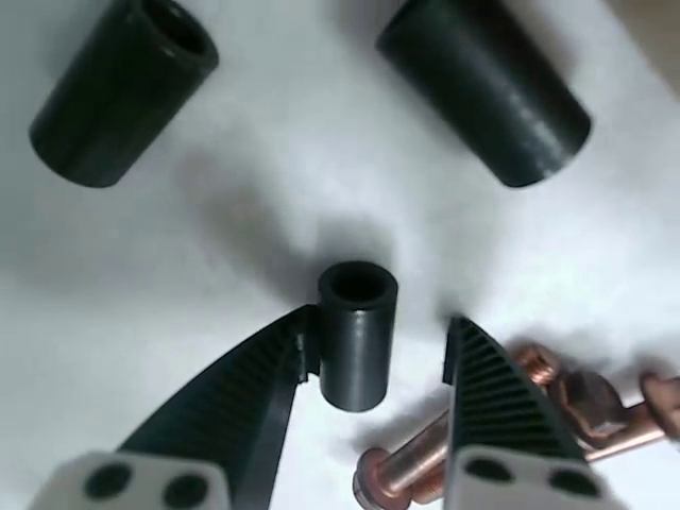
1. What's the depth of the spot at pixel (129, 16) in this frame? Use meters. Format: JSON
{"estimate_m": 0.076}
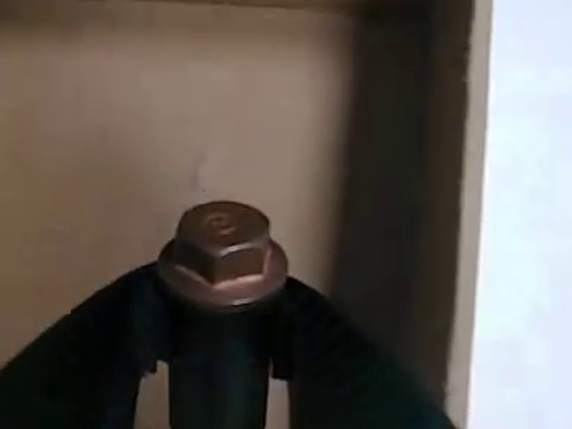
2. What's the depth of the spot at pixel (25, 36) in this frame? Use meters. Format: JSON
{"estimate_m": 0.219}
